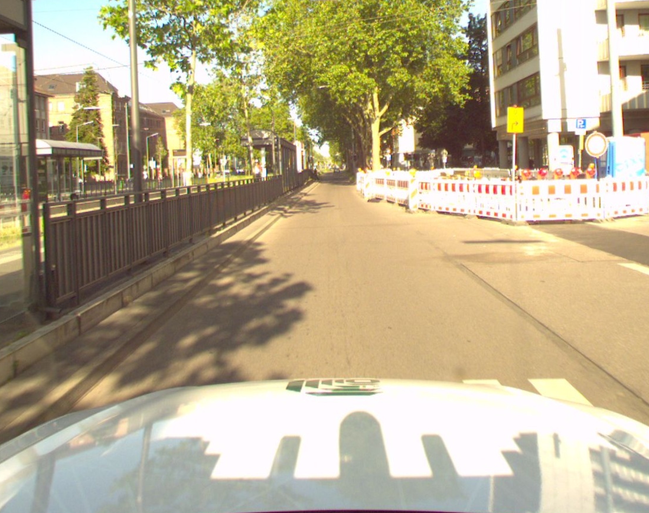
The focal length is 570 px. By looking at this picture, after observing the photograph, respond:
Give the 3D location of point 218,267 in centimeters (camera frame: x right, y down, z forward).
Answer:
(-158, 12, 866)

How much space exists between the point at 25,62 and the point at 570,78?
30.9 m

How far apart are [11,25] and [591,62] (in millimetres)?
31708

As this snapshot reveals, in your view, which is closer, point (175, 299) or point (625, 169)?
point (175, 299)

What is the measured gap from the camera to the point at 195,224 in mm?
9846

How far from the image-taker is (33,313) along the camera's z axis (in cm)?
479

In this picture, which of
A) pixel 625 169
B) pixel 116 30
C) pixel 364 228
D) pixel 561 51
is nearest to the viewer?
pixel 116 30

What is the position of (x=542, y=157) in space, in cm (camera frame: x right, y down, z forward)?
(1545, -694, 3984)

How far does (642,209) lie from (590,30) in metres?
18.5

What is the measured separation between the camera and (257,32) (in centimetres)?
1067

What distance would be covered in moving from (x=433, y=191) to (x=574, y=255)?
9.20m

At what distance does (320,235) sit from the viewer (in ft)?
42.2

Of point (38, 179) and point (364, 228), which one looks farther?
point (364, 228)

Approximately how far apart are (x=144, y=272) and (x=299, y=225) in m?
8.58

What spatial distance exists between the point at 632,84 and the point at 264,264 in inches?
1125

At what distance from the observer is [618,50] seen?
23.6 m

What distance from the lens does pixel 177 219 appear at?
879 centimetres

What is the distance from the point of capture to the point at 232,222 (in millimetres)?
13051

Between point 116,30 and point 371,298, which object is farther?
point 116,30

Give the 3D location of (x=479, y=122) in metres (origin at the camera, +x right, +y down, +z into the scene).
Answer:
(16.34, -14.00, 59.11)

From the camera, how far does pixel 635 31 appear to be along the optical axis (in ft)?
96.0

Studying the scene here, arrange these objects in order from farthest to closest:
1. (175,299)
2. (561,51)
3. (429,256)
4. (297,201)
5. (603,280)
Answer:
(561,51), (297,201), (429,256), (603,280), (175,299)

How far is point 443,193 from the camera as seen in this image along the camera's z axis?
17.9 meters
